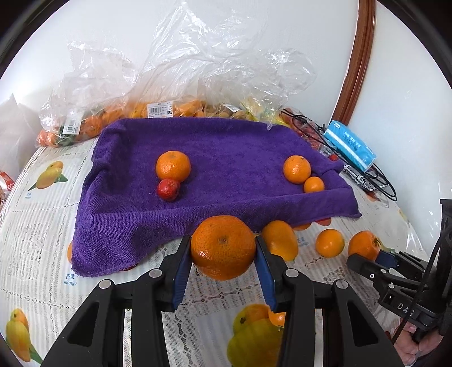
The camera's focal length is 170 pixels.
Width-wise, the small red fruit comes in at 2.3 centimetres.
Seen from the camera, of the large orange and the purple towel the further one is the purple towel.
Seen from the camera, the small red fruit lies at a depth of 16.8 centimetres.
